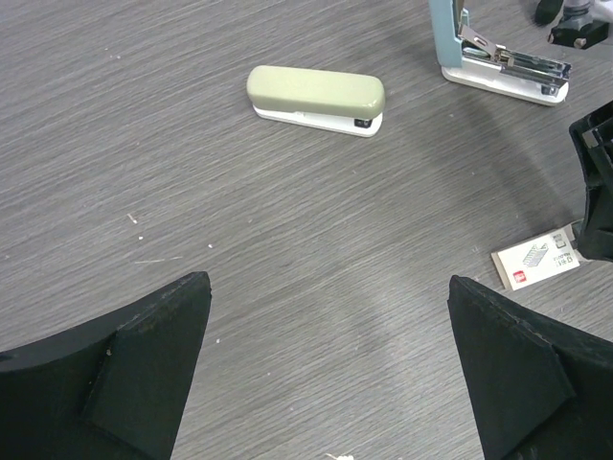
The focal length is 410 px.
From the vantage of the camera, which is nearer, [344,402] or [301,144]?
[344,402]

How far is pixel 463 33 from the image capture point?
0.303 m

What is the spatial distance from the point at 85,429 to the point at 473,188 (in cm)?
31.3

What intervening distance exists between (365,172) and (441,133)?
7.2 cm

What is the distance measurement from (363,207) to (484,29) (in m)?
0.196

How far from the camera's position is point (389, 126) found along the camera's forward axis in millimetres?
341

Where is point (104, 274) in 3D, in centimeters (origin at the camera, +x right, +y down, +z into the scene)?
(-15.5, 3.5, 33.0)

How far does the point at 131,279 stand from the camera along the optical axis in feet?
1.076

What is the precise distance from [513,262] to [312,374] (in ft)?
0.563

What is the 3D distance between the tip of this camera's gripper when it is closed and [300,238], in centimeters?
17.9

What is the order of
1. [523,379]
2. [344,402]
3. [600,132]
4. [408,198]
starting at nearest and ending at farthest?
[523,379] < [600,132] < [344,402] < [408,198]

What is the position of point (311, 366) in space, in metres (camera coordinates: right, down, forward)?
(0.004, 0.102, 0.308)

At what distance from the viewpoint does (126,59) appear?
0.365 m

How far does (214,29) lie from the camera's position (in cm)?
36.7

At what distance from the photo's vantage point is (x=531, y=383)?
84mm

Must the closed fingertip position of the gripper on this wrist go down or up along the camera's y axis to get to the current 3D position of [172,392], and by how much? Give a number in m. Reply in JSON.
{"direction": "down", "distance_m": 0.027}

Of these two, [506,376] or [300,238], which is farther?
[300,238]

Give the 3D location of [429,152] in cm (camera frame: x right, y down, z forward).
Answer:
(10.2, -6.4, 33.5)

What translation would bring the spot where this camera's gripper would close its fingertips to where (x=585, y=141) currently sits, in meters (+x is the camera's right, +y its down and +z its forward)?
(0.151, -0.069, 0.073)

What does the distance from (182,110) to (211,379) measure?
0.217 m

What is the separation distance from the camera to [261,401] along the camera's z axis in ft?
1.002

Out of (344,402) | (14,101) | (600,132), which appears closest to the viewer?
(600,132)

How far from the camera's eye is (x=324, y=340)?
1.020ft

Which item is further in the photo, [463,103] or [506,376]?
[463,103]

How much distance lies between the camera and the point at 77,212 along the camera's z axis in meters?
0.341

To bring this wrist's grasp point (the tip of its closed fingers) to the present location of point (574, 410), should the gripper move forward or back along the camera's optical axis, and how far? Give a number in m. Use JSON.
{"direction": "back", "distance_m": 0.081}

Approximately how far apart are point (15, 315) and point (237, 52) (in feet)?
0.899
